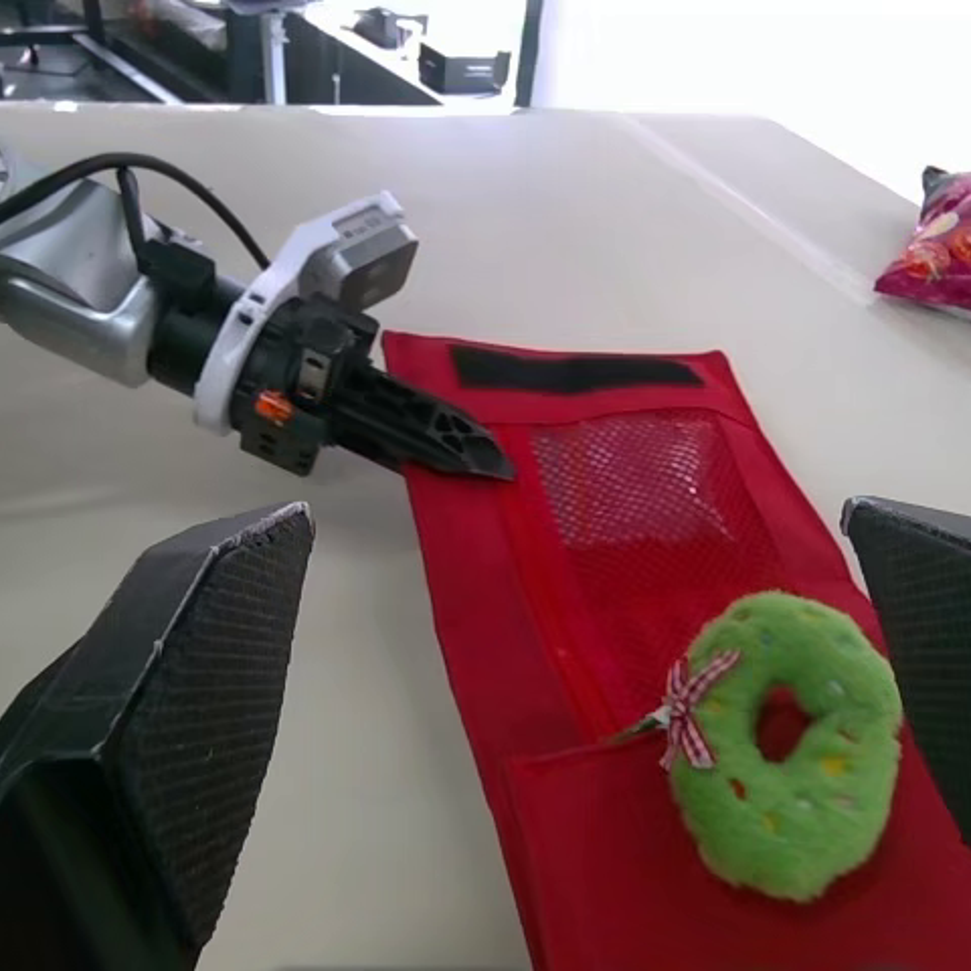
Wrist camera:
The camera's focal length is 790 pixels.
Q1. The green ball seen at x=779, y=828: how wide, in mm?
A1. Approximately 47 mm.

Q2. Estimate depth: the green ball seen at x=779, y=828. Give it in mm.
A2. Approximately 187 mm.

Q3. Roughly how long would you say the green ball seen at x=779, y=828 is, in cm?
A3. Approximately 7.7 cm.

